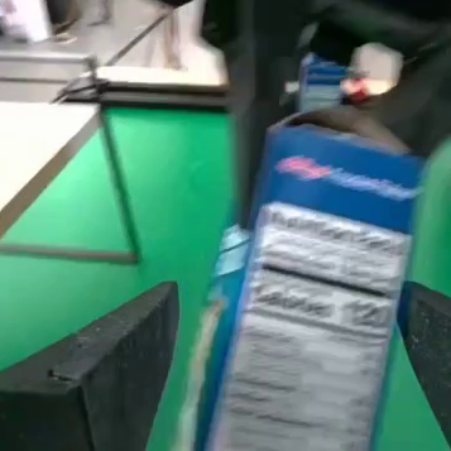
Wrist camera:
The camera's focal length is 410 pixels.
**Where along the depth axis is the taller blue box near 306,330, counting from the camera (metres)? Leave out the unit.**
0.089

